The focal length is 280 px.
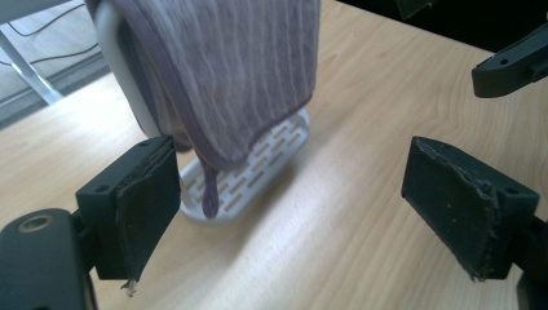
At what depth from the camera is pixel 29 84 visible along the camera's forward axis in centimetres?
127.5

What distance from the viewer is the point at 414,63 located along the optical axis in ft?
1.30

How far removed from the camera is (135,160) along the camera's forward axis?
80 millimetres

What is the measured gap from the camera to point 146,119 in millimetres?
157

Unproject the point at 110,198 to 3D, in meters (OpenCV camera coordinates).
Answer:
(-0.038, 0.010, 0.065)

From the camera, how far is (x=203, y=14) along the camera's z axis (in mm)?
144

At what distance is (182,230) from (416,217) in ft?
0.69

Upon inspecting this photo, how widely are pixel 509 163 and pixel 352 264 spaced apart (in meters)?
0.21

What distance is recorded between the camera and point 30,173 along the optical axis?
281 millimetres

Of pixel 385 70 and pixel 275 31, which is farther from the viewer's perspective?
pixel 385 70

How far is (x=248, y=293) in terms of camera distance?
215 millimetres

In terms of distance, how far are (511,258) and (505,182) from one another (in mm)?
19

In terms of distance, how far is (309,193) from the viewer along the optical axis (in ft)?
0.88

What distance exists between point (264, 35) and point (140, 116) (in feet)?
0.31

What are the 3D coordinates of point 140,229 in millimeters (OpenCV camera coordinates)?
(-36, 20, 75)

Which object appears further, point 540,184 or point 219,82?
point 540,184

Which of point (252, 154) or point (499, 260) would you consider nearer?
point (499, 260)

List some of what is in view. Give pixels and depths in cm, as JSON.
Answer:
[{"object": "cloth", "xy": [238, 71], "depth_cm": 17.9}]
